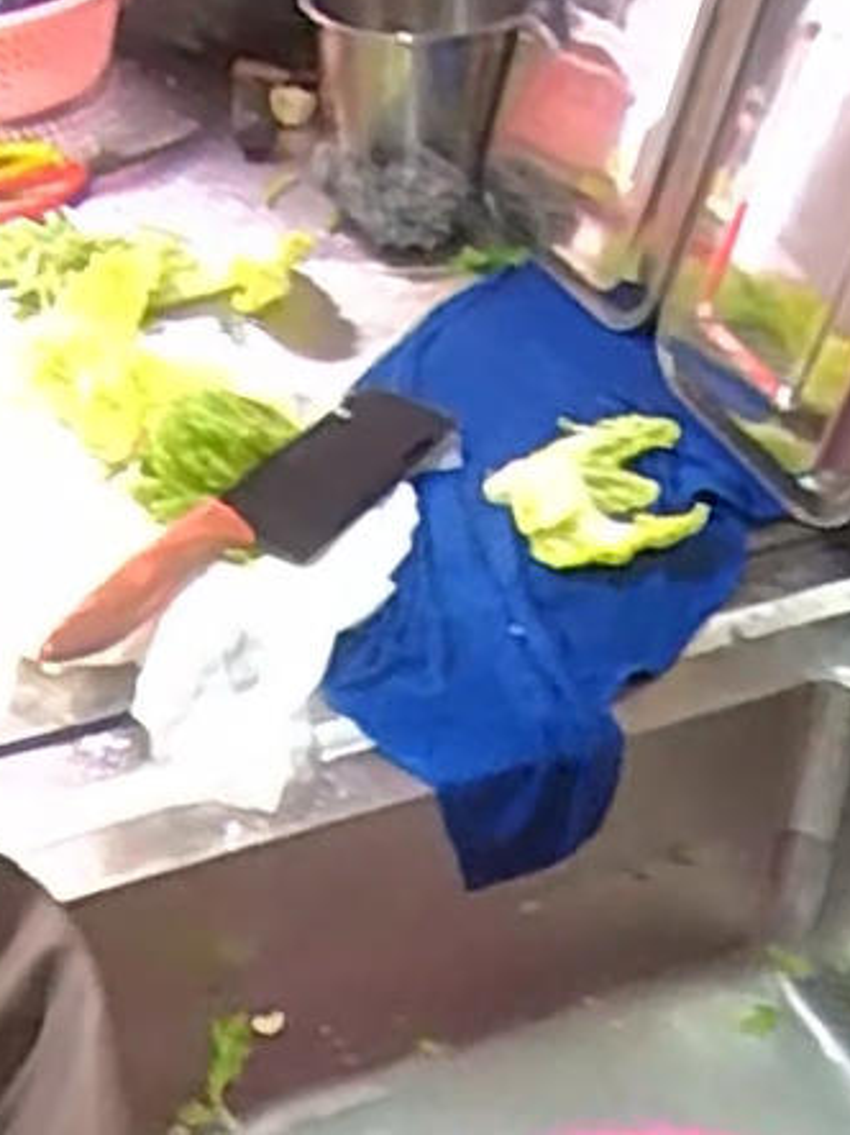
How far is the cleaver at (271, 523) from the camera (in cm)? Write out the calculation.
Edge pixels: (66, 662), (428, 405)
Physical size ≈ 21.5 cm
Apparent size = sqrt((428 - 66)^2 + (662 - 405)^2) = 444 px
Focal length ≈ 1710 px
Depth = focal length * physical size / apparent size = 1710 * 21.5 / 444 = 82.8 cm
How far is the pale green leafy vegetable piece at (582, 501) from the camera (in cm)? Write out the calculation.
Edge pixels: (489, 503), (709, 504)
Physical size ≈ 10.9 cm
Apparent size = sqrt((709 - 489)^2 + (504 - 503)^2) = 220 px
Depth = focal length * physical size / apparent size = 1710 * 10.9 / 220 = 84.7 cm
